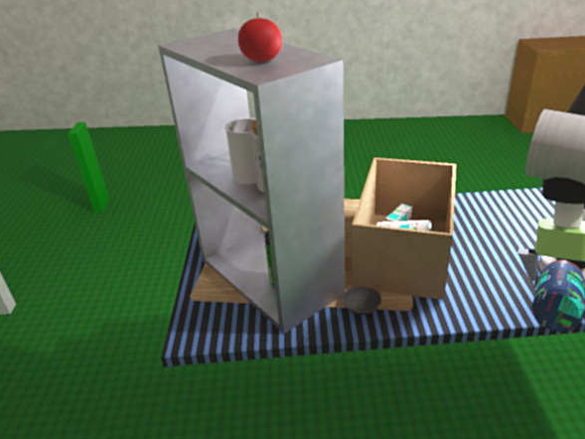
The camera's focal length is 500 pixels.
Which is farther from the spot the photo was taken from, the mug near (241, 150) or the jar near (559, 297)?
The mug
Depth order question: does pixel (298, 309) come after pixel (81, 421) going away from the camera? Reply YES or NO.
NO
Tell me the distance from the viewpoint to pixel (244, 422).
67.2 in
